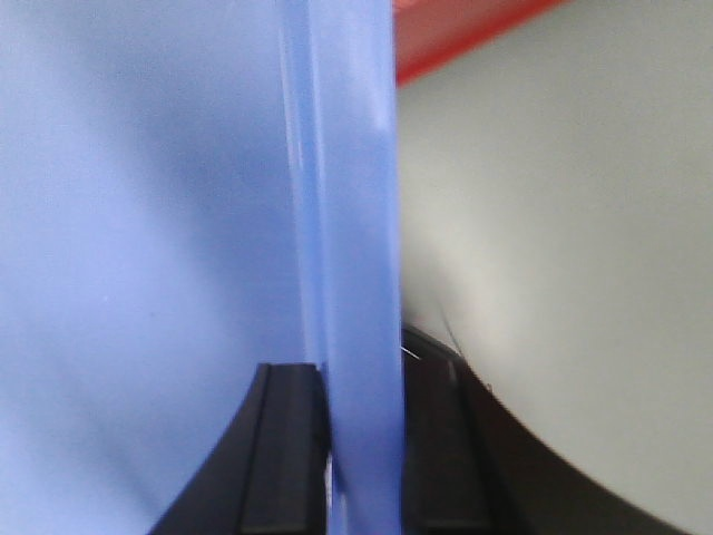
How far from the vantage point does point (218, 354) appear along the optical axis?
0.168 m

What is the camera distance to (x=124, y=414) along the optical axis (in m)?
0.175

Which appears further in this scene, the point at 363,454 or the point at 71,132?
the point at 71,132

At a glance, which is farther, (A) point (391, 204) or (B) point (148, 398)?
(B) point (148, 398)

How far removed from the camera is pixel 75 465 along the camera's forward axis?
18.2 cm

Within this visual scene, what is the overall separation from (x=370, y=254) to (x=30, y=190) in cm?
11.3

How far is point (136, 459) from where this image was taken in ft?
0.593

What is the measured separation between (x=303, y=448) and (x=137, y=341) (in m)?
0.104

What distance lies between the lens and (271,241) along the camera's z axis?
0.160 metres

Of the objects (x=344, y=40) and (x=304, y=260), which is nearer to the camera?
(x=344, y=40)

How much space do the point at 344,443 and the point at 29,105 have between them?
0.126 metres

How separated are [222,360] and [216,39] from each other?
0.092m

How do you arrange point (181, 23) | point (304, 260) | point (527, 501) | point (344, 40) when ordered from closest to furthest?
point (527, 501), point (344, 40), point (181, 23), point (304, 260)

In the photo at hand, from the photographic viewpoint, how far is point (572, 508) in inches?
2.56

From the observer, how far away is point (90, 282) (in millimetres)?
164

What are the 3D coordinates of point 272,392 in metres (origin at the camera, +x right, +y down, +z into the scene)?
(-0.015, 0.025, 0.097)

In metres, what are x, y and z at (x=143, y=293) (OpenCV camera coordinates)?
(-0.063, 0.013, 0.164)

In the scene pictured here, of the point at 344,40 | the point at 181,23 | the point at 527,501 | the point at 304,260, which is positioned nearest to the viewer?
the point at 527,501

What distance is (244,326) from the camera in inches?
6.52

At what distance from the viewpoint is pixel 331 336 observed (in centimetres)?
9.9

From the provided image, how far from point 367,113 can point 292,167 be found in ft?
0.318

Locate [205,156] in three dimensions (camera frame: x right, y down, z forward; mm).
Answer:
(-42, -26, 154)

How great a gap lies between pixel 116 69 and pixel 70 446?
0.390 feet
